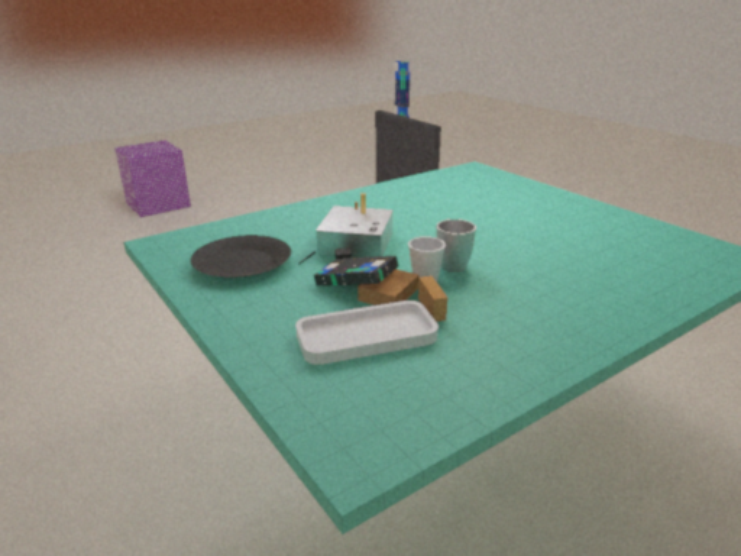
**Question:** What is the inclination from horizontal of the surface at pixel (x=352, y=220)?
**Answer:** 0 degrees

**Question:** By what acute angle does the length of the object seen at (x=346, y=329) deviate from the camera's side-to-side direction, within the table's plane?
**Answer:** 17 degrees

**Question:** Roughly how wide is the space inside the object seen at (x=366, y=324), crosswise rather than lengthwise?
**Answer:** 4 inches

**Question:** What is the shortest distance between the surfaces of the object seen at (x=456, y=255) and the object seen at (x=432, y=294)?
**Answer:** 4 inches

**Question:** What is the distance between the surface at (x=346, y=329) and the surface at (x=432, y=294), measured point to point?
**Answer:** 6 inches

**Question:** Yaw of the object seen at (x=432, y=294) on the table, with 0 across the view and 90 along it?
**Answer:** 77 degrees

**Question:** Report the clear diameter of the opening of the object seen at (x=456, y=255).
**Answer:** 3 inches

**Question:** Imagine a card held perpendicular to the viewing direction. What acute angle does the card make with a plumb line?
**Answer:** 27 degrees

